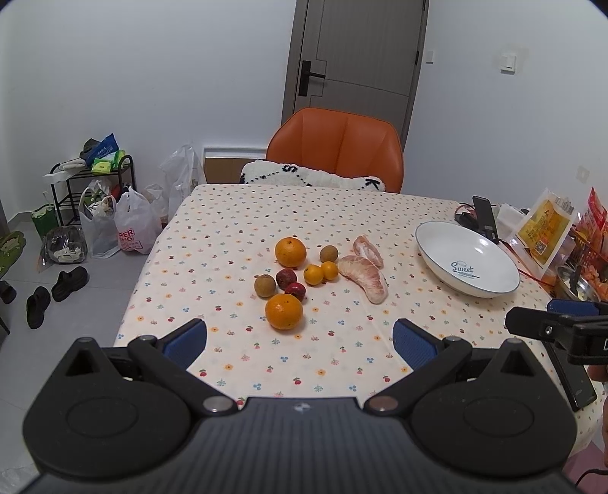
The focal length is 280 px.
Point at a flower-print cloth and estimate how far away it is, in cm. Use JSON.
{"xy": [201, 266], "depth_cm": 36.7}
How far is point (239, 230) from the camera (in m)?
0.454
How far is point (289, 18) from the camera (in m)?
1.261
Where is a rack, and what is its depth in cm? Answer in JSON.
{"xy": [72, 198], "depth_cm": 157.5}
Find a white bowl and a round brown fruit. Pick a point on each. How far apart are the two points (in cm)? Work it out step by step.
White bowl: pixel (461, 256), depth ~ 46.3 cm
Round brown fruit: pixel (265, 285), depth ~ 32.5 cm
Difference in the image plane ~ 33.7 cm
Depth difference = 46.3 - 32.5 = 13.8 cm
Distance = sqrt(difference in the image plane**2 + depth difference**2) = sqrt(33.7**2 + 13.8**2) = 36.4 cm
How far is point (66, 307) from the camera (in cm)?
106.2
